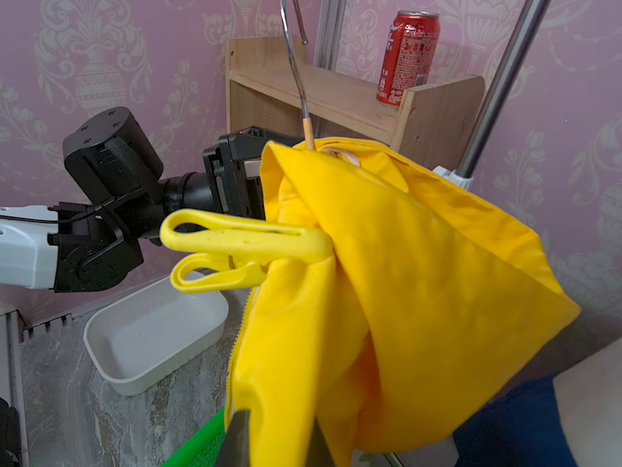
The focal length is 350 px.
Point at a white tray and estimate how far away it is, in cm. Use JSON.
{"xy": [153, 330], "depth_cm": 70.0}
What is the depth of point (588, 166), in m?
0.46
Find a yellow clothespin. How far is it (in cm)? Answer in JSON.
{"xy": [306, 244], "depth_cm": 9.8}
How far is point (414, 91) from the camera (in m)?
0.40
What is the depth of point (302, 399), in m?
0.07
